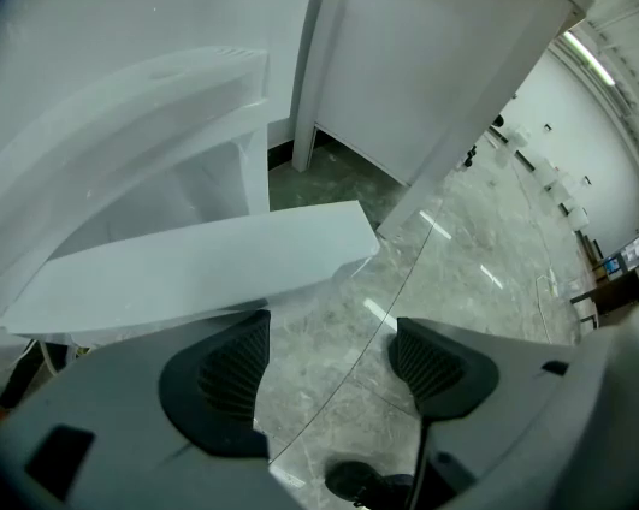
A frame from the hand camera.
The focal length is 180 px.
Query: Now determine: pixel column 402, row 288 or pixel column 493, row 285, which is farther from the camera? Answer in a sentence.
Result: Looking at pixel column 402, row 288 and pixel column 493, row 285, the one further back is pixel column 493, row 285.
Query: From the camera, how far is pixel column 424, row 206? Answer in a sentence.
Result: The distance between the camera and pixel column 424, row 206 comes out to 738 mm.
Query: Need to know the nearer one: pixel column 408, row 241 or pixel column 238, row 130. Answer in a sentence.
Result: Looking at pixel column 408, row 241 and pixel column 238, row 130, what sits nearer the lens is pixel column 238, row 130.
